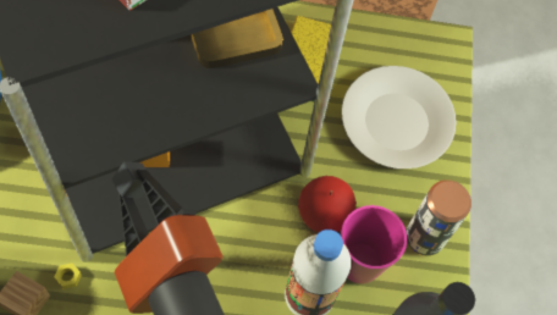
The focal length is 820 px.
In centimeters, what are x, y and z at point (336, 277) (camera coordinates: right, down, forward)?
(6.3, 12.9, 88.7)

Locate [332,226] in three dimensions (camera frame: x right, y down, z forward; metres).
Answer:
(0.068, 0.085, 1.019)

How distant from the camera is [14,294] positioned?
970 millimetres

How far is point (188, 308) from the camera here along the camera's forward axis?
72.3cm

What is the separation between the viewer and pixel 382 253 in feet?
3.40

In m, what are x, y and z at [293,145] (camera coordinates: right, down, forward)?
(0.021, -0.016, 1.105)

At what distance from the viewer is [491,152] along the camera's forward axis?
1.86 metres

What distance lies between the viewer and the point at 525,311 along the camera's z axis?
5.594 ft

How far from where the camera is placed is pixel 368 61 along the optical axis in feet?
3.87

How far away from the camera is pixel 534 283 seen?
1732 millimetres

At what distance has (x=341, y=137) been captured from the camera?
1.12 meters

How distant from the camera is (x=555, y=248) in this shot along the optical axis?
5.802 ft
